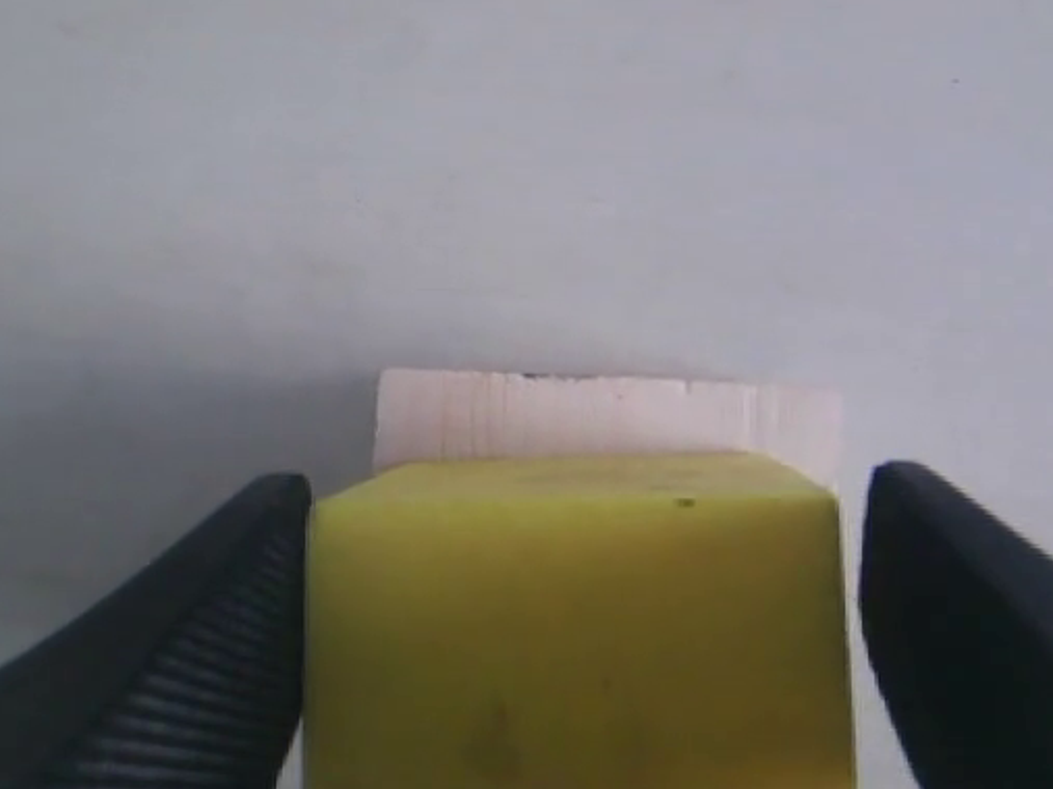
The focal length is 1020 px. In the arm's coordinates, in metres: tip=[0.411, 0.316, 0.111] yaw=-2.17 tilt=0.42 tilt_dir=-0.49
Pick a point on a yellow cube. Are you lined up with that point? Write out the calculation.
Yellow cube: pixel (555, 626)
Going straight down, the gripper lands at: (591, 547)
Gap right in the image ≈ -0.002 m
Gap up in the image ≈ -0.004 m
Image right, in the arm's axes = (cos(yaw), sin(yaw)) = (cos(-2.17), sin(-2.17)) = (-0.564, -0.826)
Image up, in the arm's axes = (-sin(yaw), cos(yaw)) = (0.826, -0.564)
Move = gap right × image right + gap up × image up = -0.002 × (-0.564, -0.826) + (-0.004) × (0.826, -0.564) = (-0.002, 0.004) m
New position = tip + move = (0.411, 0.316) + (-0.002, 0.004) = (0.409, 0.320) m
Length of the move = √((-0.002)² + 0.004²) = 0.004 m
Lined up (within 0.02 m)? 0.004 < 0.02, so yes
